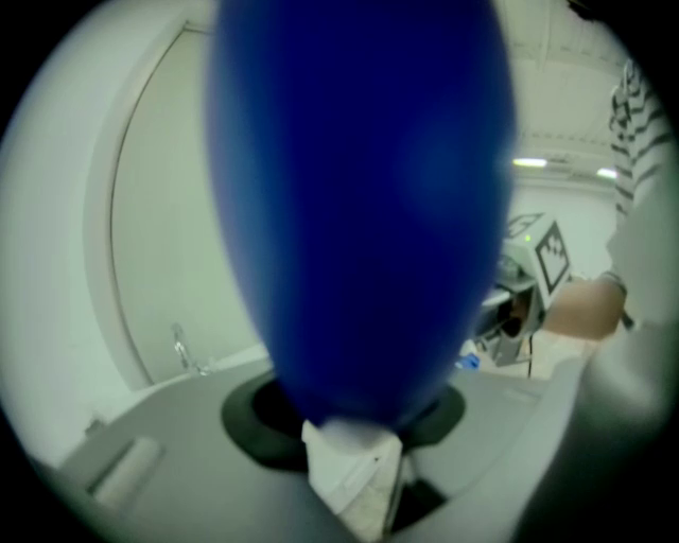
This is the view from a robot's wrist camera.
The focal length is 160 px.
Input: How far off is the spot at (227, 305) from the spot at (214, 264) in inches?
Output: 7.1
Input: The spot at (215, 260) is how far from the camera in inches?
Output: 21.5
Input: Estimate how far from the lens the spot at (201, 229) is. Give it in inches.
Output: 19.4
